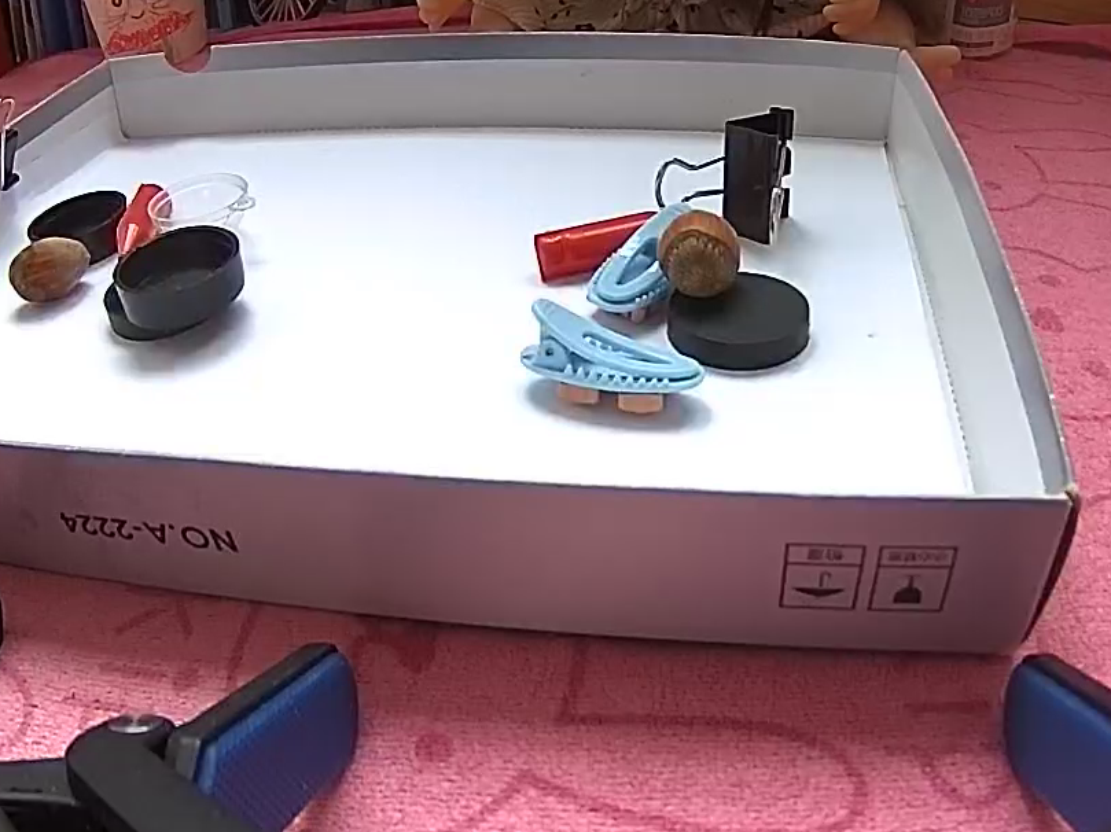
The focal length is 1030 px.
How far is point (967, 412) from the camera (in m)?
0.209
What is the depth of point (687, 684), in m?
0.161
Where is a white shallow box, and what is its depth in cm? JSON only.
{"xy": [385, 341], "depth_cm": 23.6}
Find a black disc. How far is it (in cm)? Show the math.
Pixel: (751, 328)
Edge pixels: (669, 321), (808, 321)
Apparent span = 808 - 669 = 139 px
Actual span: about 3.2 cm
Distance from the camera = focal length * actual span / apparent span = 1030 * 3.2 / 139 = 23.7 cm
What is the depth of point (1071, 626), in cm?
17.2
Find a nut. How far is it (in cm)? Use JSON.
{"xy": [50, 265], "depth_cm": 24.2}
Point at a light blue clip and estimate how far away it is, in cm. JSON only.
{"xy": [591, 359], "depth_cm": 21.2}
